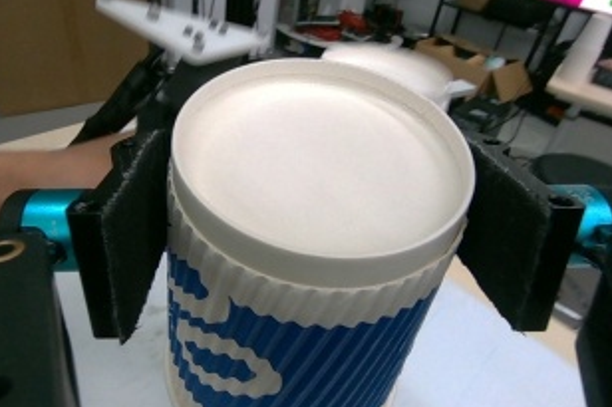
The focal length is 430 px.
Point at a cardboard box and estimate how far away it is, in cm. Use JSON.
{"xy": [503, 82], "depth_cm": 239.8}
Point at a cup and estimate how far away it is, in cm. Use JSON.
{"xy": [320, 181], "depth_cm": 8.5}
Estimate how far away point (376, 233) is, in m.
0.08
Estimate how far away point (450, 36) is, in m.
3.04
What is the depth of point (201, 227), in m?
0.08
